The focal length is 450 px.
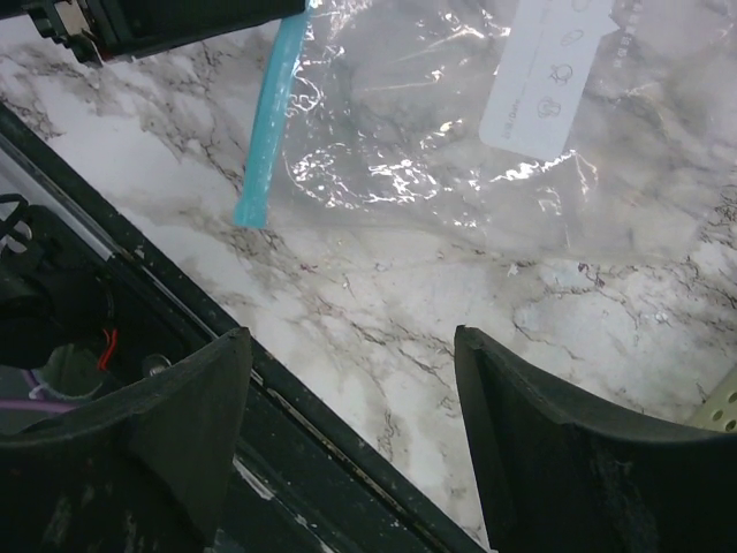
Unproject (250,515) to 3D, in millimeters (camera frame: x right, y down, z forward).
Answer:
(-106, 205, 389)

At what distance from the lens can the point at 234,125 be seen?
0.356m

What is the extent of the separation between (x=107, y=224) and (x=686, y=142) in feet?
1.485

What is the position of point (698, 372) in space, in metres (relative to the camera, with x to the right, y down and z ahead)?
(0.219, 0.062, 0.299)

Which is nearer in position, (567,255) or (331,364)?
(567,255)

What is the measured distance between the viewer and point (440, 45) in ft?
1.032

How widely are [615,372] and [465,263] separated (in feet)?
0.420

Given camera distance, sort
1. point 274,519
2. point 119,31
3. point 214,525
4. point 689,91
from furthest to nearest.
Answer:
point 274,519
point 689,91
point 119,31
point 214,525

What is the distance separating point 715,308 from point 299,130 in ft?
1.033

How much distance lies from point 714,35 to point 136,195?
1.430 ft

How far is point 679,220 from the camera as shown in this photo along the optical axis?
0.292 metres

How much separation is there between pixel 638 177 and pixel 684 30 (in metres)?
0.093

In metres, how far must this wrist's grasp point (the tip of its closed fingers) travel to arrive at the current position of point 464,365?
0.037

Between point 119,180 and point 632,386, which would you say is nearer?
point 632,386

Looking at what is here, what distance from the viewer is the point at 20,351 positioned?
0.308 meters

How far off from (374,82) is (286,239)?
0.135 m

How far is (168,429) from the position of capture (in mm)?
88

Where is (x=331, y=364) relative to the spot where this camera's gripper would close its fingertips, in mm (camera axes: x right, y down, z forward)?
(-27, 48, 211)

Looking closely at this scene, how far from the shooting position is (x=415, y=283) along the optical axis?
33.7 centimetres

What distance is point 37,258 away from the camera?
403 mm

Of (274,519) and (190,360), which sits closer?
(190,360)

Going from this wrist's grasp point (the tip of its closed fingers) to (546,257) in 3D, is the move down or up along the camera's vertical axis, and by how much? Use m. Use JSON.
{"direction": "up", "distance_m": 0.035}

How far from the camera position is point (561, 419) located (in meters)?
0.073

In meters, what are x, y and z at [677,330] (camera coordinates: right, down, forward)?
(0.205, 0.034, 0.300)

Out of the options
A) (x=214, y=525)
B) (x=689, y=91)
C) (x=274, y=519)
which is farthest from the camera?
(x=274, y=519)

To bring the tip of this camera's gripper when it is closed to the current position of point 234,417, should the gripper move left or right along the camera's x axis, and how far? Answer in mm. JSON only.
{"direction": "left", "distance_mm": 34}

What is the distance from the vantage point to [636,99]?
0.291 m
